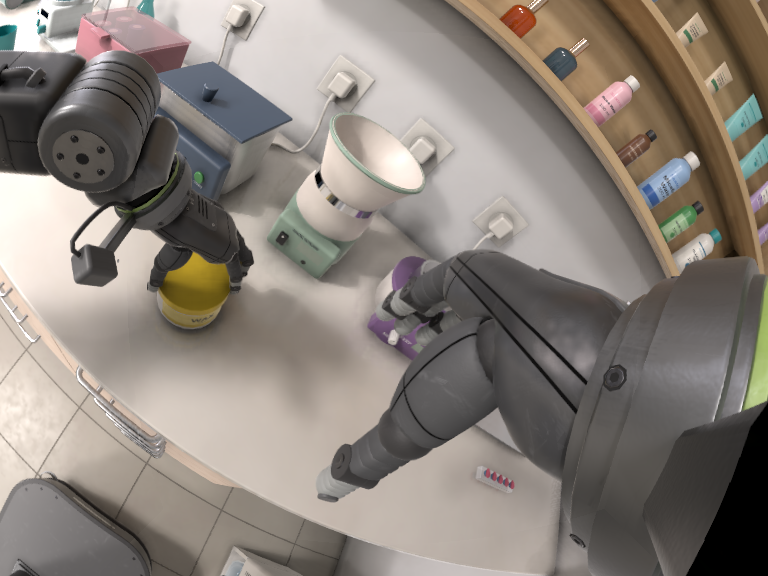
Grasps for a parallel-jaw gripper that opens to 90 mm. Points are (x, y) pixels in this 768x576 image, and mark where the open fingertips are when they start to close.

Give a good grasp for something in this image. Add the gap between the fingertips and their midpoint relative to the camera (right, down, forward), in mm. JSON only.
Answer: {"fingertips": [[483, 491], [497, 471]], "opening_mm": 56, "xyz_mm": [182, 329, 471]}

